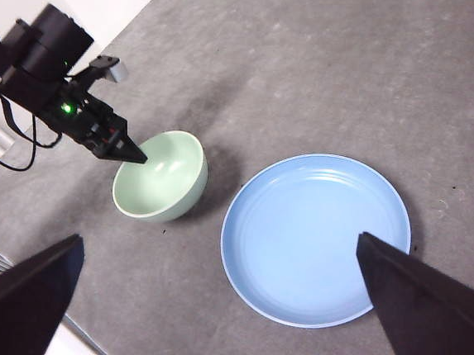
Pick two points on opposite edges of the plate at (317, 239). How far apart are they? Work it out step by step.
True size ≈ 19.7 cm
Edges: (261, 314), (363, 164)
Size in pixels = √((363 - 261)² + (314 - 164)²) = 181 px
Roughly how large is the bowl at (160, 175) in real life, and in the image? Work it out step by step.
True size ≈ 13.1 cm
Edges: (129, 216), (199, 140)
Size in pixels = √((199 - 129)² + (216 - 140)²) = 103 px
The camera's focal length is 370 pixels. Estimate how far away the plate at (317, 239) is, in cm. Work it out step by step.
Depth = focal length × true size / size in pixels = 370 × 19.7 / 181 = 40.3 cm
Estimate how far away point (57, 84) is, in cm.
41.8
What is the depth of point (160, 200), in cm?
51.3
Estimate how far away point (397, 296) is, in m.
0.098
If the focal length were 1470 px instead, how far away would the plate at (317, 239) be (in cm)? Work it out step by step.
Depth = focal length × true size / size in pixels = 1470 × 19.7 / 181 = 160.0 cm
